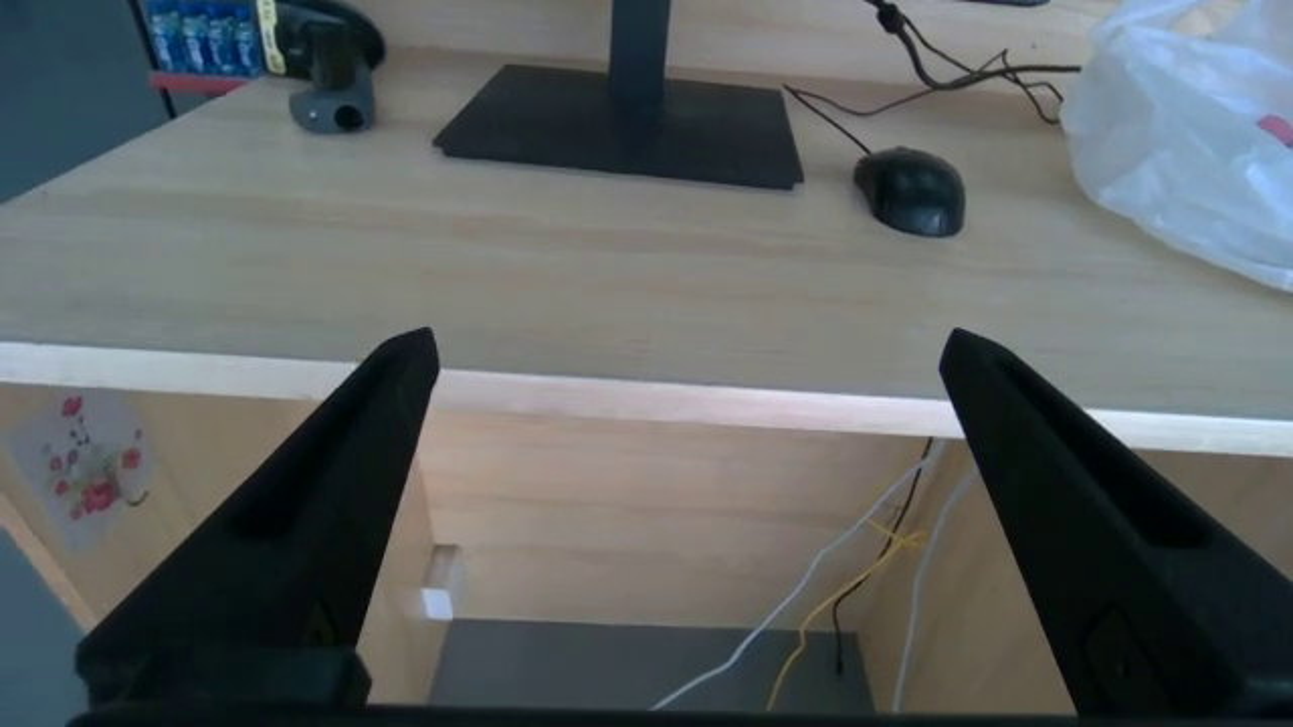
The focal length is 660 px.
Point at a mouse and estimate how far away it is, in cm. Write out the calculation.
Location: (910, 182)
Edge pixels: (861, 192), (964, 192)
Apparent size = 964 − 861 = 103 px
Actual size ≈ 5.3 cm
Depth = focal length × actual size ÷ apparent size = 660 × 5.3 ÷ 103 = 34.0 cm
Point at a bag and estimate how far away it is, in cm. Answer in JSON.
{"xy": [1178, 110], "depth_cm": 35.3}
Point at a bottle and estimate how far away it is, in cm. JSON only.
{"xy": [172, 59], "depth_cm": 113.9}
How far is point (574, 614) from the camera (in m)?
1.063
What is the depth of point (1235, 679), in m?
0.066
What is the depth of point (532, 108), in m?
0.422
